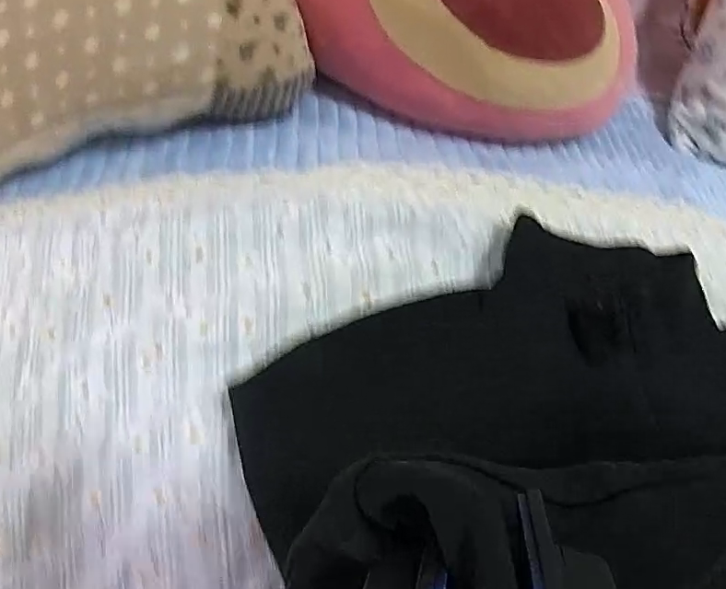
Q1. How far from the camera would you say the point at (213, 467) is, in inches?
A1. Approximately 10.8in.

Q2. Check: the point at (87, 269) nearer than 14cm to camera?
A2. no

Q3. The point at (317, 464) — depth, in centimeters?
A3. Around 27.4cm.

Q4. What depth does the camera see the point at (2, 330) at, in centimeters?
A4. Looks like 29.7cm.

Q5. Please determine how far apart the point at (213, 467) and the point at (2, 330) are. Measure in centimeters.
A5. Roughly 16.3cm in a straight line.

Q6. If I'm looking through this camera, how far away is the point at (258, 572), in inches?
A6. It's about 9.6in away.

